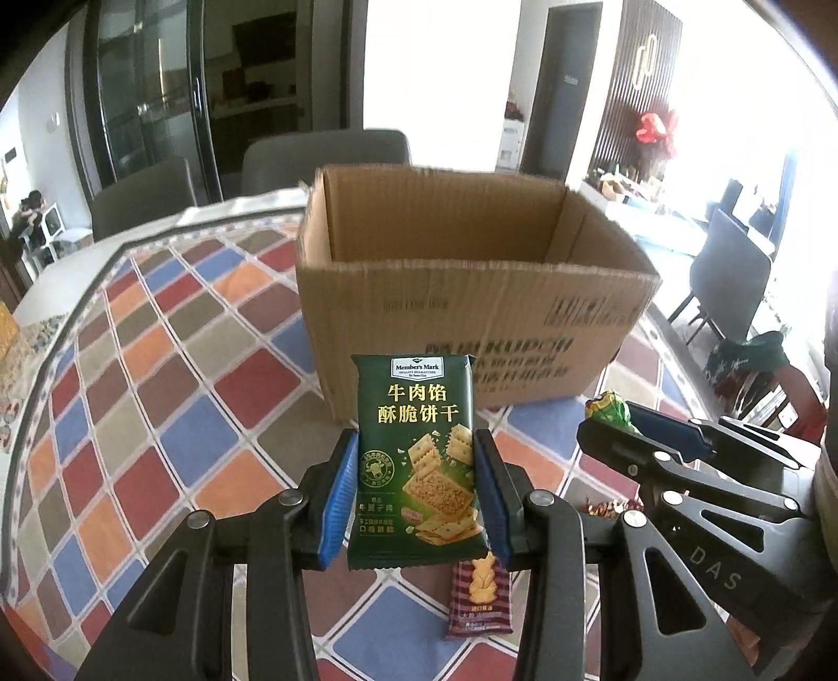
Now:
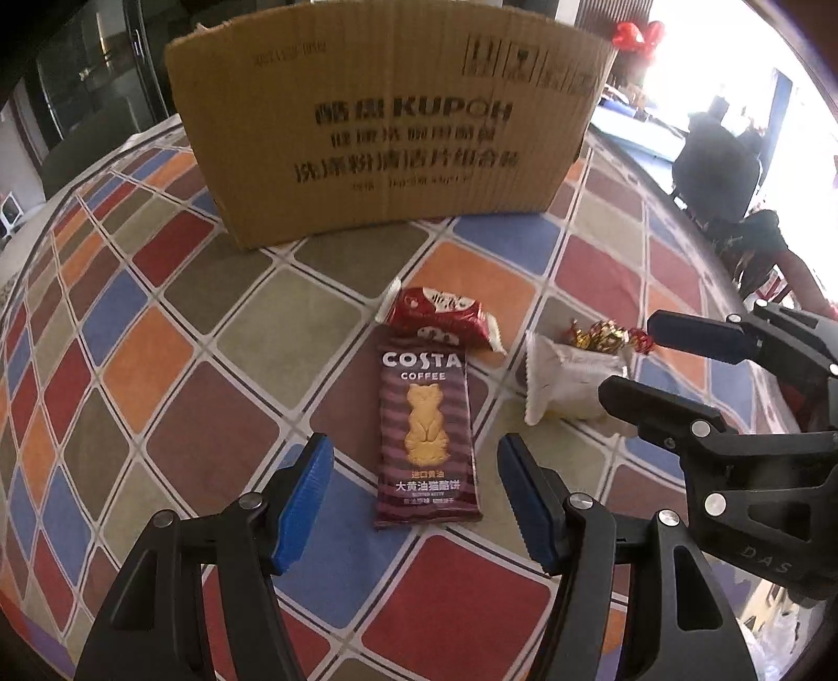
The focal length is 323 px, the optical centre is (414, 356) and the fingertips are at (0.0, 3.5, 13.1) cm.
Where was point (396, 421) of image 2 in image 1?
[464, 576]
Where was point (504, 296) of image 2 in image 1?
[540, 477]
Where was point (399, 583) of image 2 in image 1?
[455, 672]
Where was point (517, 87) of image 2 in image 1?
[581, 328]
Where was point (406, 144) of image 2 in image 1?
[488, 369]
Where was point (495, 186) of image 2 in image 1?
[545, 386]
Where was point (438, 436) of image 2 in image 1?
[491, 584]
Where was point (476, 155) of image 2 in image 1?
[537, 372]
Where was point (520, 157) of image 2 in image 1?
[569, 370]
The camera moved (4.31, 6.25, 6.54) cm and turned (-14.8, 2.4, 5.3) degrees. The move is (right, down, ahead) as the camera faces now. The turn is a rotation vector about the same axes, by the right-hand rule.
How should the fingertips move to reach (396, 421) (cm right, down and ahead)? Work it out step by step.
Match in image 1: (464, 576)
Lens distortion: too large to triangulate
Estimated depth ~ 14.0 cm
Right of the camera = (x - centre x) * depth / focal length = (396 - 414) * 14.0 / 323 = -0.8 cm
Down from the camera = (y - centre y) * depth / focal length = (421 - 356) * 14.0 / 323 = 2.8 cm
Offset = (right, down, depth) - fingertips = (-0.8, 2.8, 14.0) - (0.0, 3.5, 13.1) = (-0.8, -0.7, 0.9) cm
If I closed now, would that point be between the fingertips? maybe
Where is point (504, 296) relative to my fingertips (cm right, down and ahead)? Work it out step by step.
Match in image 1: (540, 477)
Lens distortion: too large to triangulate
Estimated depth ~ 18.3 cm
Right of the camera ~ 5.3 cm
Down from the camera ~ -3.5 cm
Offset = (right, down, depth) - fingertips = (5.3, -3.5, 18.3) - (0.0, 3.5, 13.1) = (5.3, -7.0, 5.2) cm
If I closed now, would that point be between the fingertips? no
